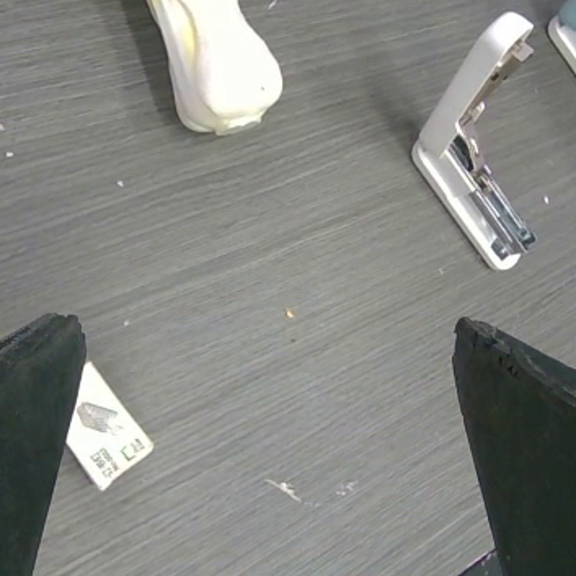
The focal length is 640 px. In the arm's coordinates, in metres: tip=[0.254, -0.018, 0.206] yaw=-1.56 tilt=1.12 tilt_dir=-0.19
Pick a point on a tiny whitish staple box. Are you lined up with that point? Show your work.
Tiny whitish staple box: pixel (106, 441)
Going straight down, the gripper lands at: (121, 360)
Offset right in the picture ≈ -0.008 m
Offset up in the picture ≈ -0.039 m
Picture right, in the arm's axes = (cos(yaw), sin(yaw)) = (cos(-1.56), sin(-1.56)) = (0.011, -1.000)
Picture up, in the arm's axes = (-sin(yaw), cos(yaw)) = (1.000, 0.011)
Move = offset right × picture right + offset up × picture up = -0.008 × (0.011, -1.000) + (-0.039) × (1.000, 0.011) = (-0.039, 0.008) m
Goal = tip + move = (0.254, -0.018) + (-0.039, 0.008) = (0.215, -0.010) m
Distance to move = √((-0.039)² + 0.008²) = 0.040 m
Lined up (within 0.02 m)? 0.040 ≥ 0.02, so no
